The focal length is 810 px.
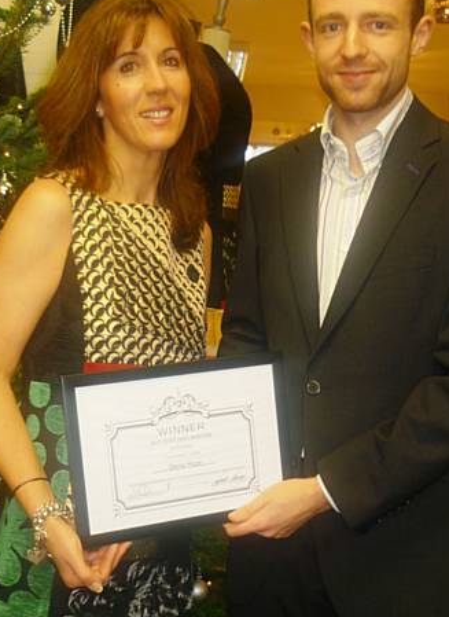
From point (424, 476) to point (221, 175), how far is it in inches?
54.6

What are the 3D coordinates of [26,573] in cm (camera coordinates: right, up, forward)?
(-35, -47, 142)

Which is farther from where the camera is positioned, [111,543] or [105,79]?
[105,79]

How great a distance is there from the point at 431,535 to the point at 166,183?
0.87m

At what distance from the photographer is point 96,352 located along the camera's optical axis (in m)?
1.44

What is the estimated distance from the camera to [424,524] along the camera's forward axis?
1391mm

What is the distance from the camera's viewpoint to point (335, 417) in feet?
4.59

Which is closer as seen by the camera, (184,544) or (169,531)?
(169,531)

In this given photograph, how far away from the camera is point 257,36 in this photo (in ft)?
27.8

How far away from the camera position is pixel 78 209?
147cm

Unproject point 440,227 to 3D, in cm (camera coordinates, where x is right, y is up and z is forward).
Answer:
(35, 13, 134)

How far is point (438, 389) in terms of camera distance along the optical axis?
4.28 feet

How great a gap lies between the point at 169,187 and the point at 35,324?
44 cm

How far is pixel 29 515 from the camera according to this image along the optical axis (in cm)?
137

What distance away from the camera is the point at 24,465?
1.40m

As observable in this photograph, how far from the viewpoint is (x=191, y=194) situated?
172cm

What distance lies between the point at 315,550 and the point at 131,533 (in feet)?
1.17

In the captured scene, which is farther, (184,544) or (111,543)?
(184,544)

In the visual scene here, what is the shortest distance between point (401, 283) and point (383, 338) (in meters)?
0.10

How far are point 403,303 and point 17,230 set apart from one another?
673 mm

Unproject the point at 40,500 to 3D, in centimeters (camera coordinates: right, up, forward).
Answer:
(-31, -33, 137)
